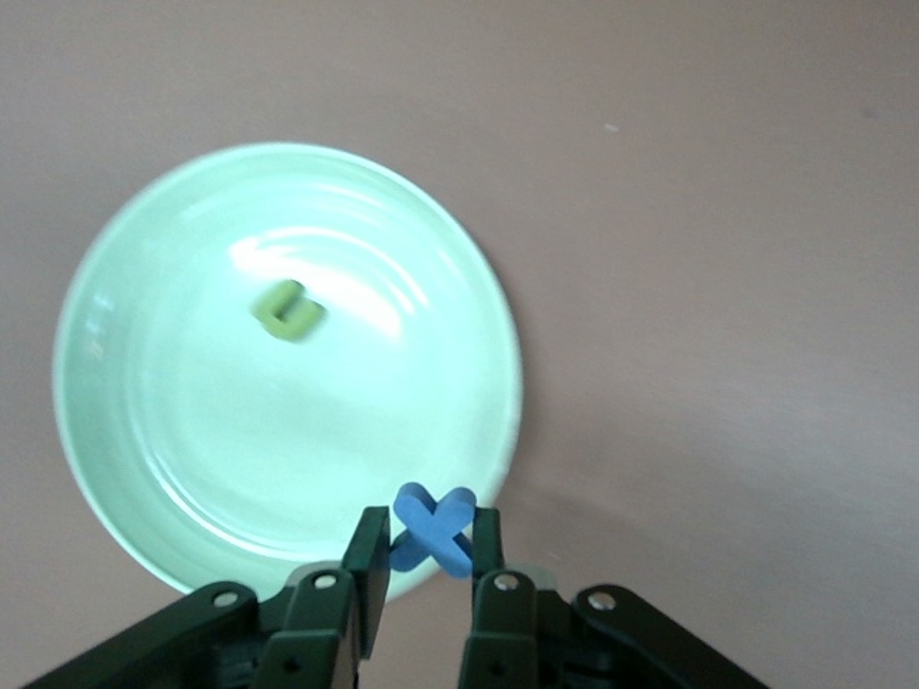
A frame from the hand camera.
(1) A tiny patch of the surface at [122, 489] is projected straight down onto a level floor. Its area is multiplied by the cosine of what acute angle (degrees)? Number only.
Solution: 47
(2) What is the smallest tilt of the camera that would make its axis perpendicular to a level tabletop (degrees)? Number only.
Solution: 4
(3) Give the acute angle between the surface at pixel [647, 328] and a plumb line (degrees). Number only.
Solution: 90
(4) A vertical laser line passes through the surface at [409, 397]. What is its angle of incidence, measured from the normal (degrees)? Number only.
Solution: 2
